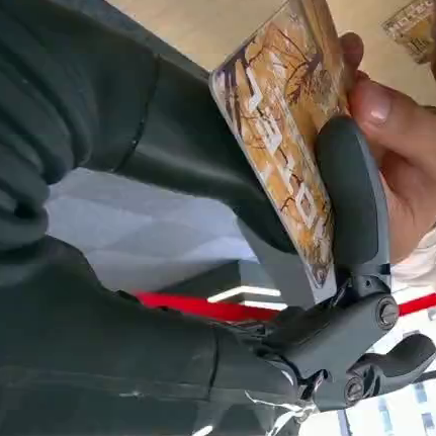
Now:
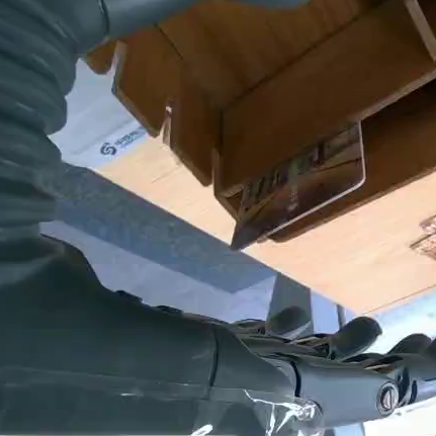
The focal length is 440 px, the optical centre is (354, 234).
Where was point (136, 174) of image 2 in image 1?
out of view
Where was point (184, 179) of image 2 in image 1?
out of view
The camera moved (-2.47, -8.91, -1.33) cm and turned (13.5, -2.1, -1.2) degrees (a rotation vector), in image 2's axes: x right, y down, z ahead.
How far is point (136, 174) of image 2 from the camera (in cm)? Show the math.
In image 1: out of view, so can't triangulate
Depth by eye ≈ 33.3 cm
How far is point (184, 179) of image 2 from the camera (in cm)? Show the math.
In image 1: out of view, so can't triangulate
Depth by eye ≈ 35.0 cm
